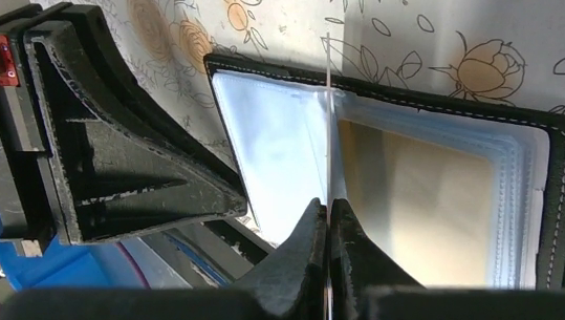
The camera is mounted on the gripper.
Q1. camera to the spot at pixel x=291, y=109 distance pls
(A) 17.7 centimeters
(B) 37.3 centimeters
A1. A

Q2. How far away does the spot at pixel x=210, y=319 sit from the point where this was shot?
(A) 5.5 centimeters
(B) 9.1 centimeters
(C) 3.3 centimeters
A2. C

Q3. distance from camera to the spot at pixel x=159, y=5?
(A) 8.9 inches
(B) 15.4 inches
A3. A

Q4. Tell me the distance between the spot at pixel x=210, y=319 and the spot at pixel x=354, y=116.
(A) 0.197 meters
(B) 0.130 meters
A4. B

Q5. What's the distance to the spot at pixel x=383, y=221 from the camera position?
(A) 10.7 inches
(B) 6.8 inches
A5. B

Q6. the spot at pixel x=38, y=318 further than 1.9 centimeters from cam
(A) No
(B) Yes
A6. B

